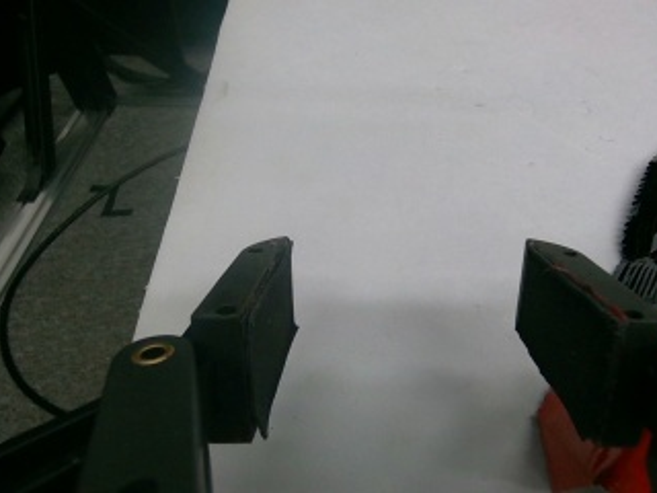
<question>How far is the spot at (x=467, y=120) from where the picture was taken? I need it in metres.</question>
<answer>It's 0.184 metres away.</answer>
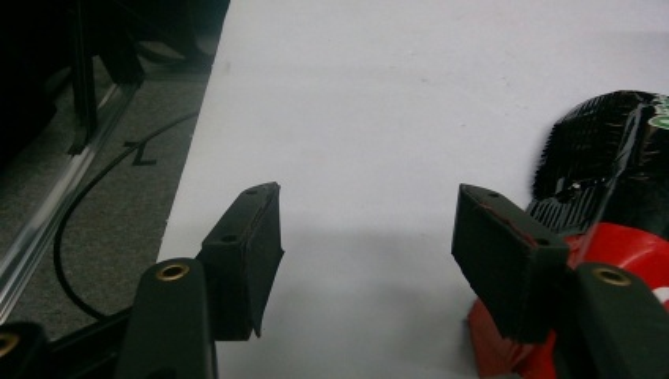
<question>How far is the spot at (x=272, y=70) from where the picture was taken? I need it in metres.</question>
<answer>It's 0.198 metres away.</answer>
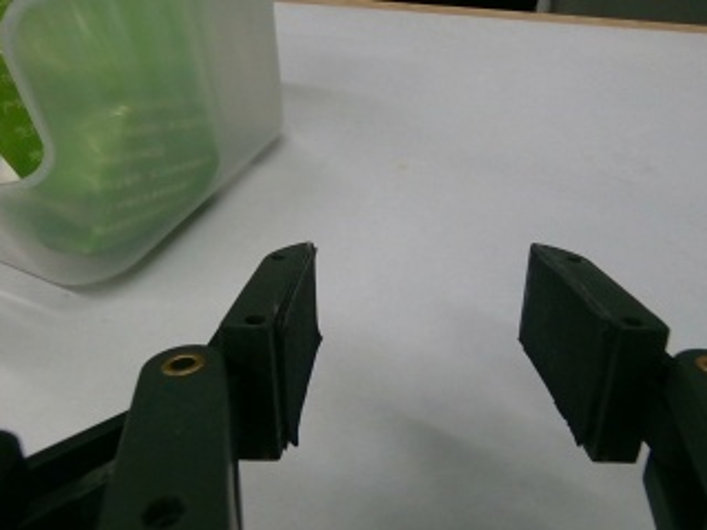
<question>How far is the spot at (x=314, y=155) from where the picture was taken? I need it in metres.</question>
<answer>It's 0.227 metres away.</answer>
